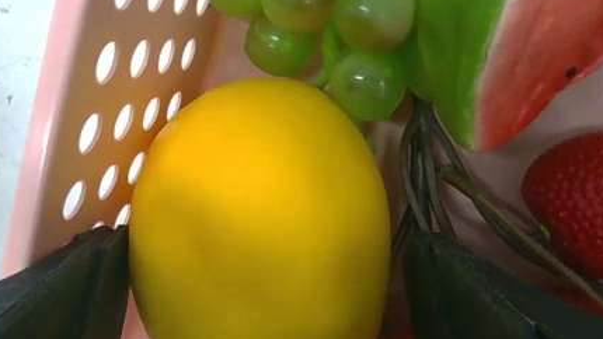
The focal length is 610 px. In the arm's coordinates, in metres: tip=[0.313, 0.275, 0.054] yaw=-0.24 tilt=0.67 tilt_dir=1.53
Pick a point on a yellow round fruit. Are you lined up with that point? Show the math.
Yellow round fruit: pixel (260, 216)
Going straight down, the gripper lands at: (266, 240)
Offset right in the picture ≈ 0.004 m
Offset up in the picture ≈ 0.014 m
Picture right, in the arm's axes = (cos(yaw), sin(yaw)) = (cos(-0.24), sin(-0.24)) = (0.971, -0.238)
Picture up, in the arm's axes = (-sin(yaw), cos(yaw)) = (0.238, 0.971)
Move = offset right × picture right + offset up × picture up = 0.004 × (0.971, -0.238) + 0.014 × (0.238, 0.971) = (0.007, 0.013) m
Target = tip + move = (0.313, 0.275) + (0.007, 0.013) = (0.320, 0.288) m
Distance to move = √(0.007² + 0.013²) = 0.015 m
Lined up (within 0.02 m)? 0.015 < 0.02, so yes
